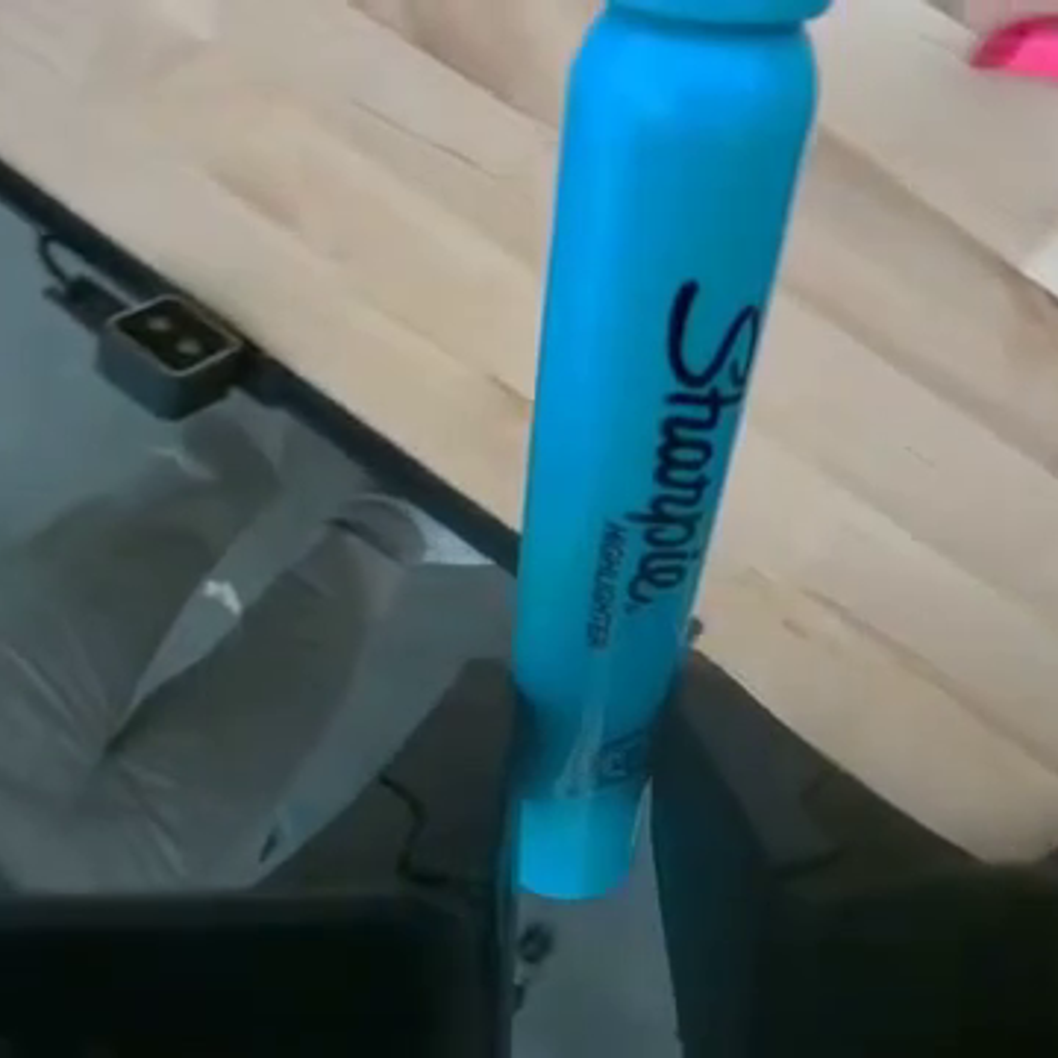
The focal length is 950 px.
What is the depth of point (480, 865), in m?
0.06
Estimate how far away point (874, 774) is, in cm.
39.8
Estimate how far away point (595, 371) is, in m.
0.07
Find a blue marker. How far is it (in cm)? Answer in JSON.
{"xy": [695, 72], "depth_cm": 6.0}
